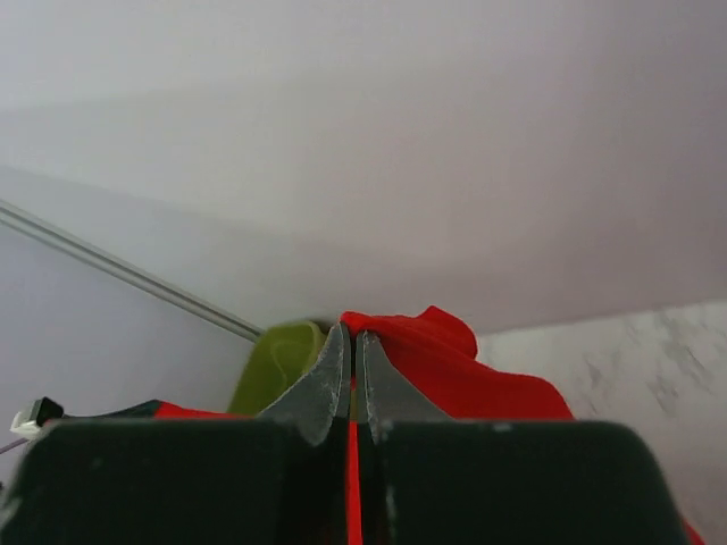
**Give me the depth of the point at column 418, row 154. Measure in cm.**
around 44.2 cm

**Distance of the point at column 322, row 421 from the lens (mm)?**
around 73 mm

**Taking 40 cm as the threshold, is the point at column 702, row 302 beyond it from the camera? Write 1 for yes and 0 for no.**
1

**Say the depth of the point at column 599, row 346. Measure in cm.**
around 58.3 cm

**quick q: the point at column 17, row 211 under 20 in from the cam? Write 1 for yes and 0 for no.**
0

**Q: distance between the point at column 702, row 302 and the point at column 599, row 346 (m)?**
around 0.126 m

